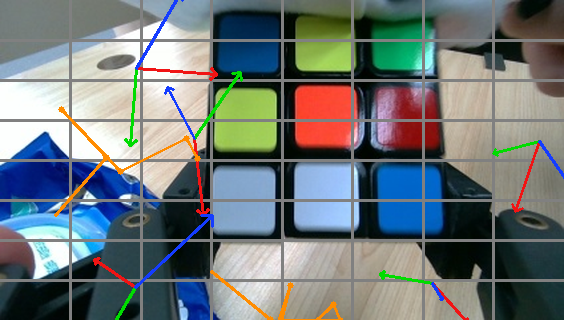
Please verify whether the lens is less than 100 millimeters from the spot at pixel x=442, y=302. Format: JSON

{"answer": false}

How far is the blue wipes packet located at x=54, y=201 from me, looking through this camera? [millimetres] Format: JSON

{"answer_mm": 195}

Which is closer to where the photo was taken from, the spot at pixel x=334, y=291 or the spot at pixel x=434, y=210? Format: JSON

{"answer": "spot at pixel x=434, y=210"}

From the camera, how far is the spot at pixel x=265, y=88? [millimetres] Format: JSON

{"answer_mm": 73}

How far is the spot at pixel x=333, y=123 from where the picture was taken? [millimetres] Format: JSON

{"answer_mm": 72}

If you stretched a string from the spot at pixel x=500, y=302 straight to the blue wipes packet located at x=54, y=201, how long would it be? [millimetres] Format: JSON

{"answer_mm": 243}

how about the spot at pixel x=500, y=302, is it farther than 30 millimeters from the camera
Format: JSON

{"answer": true}

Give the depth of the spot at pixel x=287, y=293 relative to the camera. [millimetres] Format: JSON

{"answer_mm": 158}

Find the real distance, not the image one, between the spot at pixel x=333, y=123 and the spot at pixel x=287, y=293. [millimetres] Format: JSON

{"answer_mm": 119}

